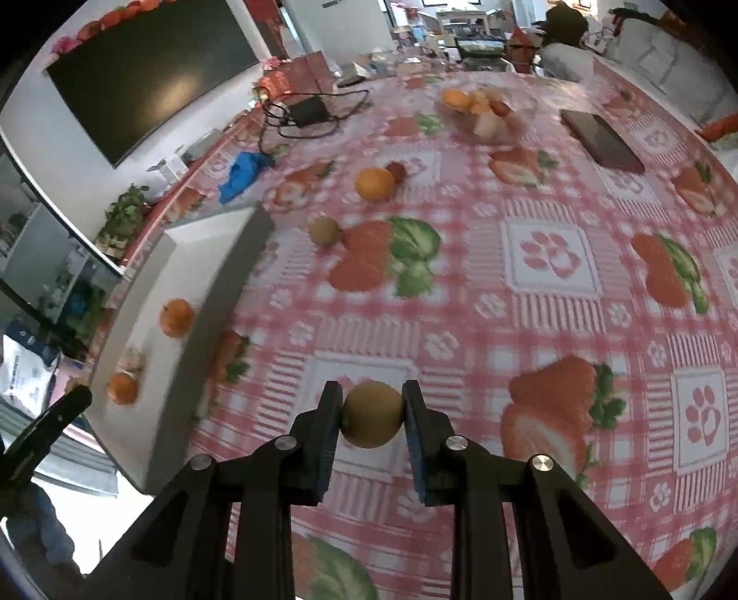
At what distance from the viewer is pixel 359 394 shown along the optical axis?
104 millimetres

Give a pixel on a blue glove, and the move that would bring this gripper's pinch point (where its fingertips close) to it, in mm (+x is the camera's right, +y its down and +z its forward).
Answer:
(245, 173), offset (-194, -251, 235)

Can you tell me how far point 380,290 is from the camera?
0.20 metres

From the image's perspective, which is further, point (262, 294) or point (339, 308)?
point (262, 294)

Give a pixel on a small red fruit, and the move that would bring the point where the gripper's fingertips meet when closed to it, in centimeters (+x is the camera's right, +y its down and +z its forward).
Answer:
[396, 170], offset (2.2, -17.5, 11.7)

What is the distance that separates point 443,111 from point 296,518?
39.0 cm

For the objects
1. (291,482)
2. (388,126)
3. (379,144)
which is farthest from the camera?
(388,126)

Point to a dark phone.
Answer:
[602, 141]

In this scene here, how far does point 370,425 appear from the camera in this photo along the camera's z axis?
101 mm

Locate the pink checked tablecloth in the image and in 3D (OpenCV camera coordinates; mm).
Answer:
(544, 322), at (106, 5, 153)

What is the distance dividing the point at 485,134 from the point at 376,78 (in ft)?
2.76

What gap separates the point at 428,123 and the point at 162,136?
209.2 centimetres

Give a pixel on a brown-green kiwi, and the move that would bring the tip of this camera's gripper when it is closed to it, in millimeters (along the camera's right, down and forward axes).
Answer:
(372, 414), offset (-1, 0, -29)

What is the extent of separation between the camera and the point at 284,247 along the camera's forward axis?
0.26 m

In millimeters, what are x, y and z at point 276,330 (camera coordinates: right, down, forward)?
(-72, 12, 208)

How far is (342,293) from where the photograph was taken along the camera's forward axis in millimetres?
208

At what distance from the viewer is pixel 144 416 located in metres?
0.20

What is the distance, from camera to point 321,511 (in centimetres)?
13.4

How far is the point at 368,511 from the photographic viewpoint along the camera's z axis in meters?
0.13

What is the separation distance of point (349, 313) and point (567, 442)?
0.16 meters

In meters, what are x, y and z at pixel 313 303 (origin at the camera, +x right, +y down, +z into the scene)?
(-0.043, -0.009, 0.211)

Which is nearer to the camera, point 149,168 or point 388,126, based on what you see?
point 388,126
